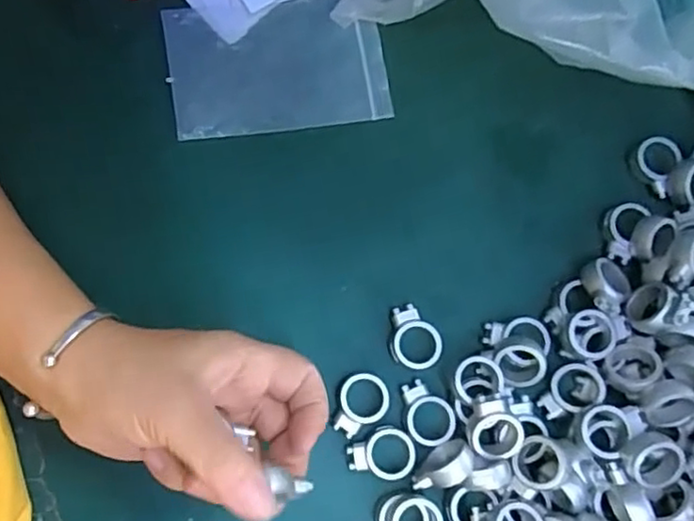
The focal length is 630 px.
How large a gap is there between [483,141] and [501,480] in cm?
18.5

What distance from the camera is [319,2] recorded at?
0.376 m

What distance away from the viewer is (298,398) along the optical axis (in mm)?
281

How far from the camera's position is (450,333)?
351mm

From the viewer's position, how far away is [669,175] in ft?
1.241

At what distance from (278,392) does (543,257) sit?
0.176 metres

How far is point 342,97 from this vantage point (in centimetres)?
36.5

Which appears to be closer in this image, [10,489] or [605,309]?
[10,489]

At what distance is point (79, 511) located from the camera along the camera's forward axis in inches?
11.98

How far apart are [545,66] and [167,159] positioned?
0.224 meters

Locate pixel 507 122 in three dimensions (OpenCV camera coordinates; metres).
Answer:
(0.091, -0.080, 0.381)

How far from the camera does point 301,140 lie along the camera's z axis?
36.2cm

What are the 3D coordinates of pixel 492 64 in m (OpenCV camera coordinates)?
(0.083, -0.115, 0.385)

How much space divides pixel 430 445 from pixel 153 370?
6.17 inches

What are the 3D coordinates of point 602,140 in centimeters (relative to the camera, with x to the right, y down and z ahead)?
(14.4, -6.8, 38.4)

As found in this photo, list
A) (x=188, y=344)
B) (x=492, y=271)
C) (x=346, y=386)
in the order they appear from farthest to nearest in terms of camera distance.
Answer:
(x=492, y=271) > (x=346, y=386) > (x=188, y=344)

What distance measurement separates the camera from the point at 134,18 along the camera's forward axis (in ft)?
1.167

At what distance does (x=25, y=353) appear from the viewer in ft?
0.822

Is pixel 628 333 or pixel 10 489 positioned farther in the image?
pixel 628 333

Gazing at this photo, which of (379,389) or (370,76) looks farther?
(370,76)

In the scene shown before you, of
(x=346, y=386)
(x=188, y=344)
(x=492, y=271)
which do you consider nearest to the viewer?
(x=188, y=344)

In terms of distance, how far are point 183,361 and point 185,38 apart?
202mm

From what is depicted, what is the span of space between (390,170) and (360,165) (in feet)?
0.057
